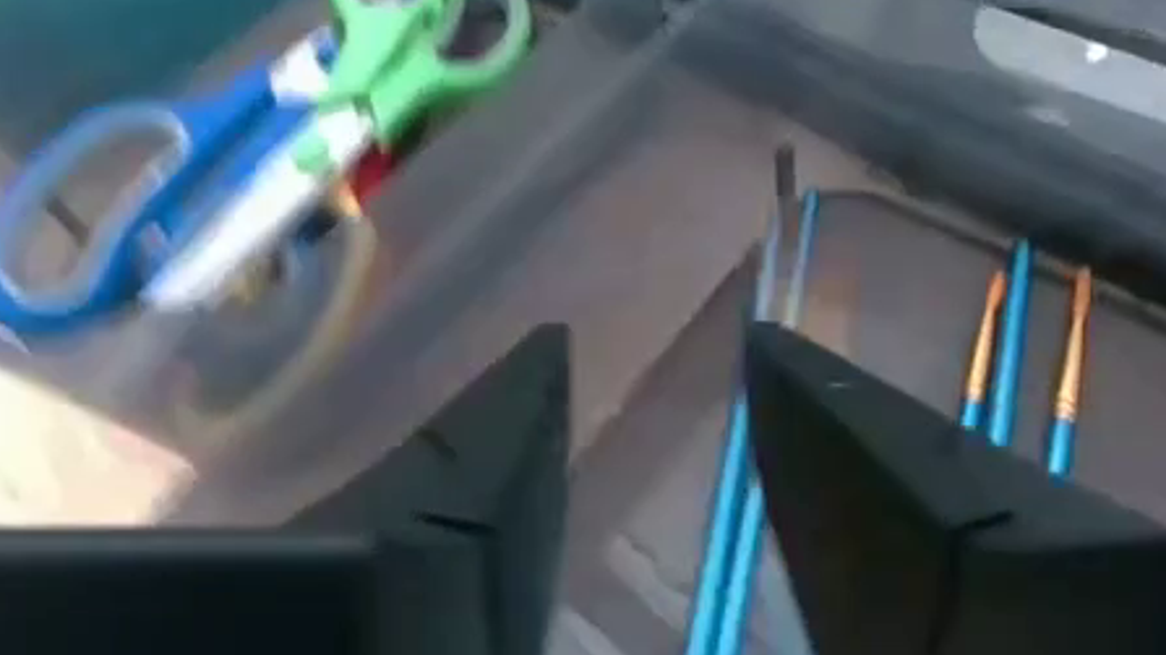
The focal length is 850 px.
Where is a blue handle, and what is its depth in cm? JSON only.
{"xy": [32, 309], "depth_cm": 17.8}
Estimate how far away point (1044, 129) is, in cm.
18.7
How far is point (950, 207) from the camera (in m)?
0.221
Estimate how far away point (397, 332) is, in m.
0.229
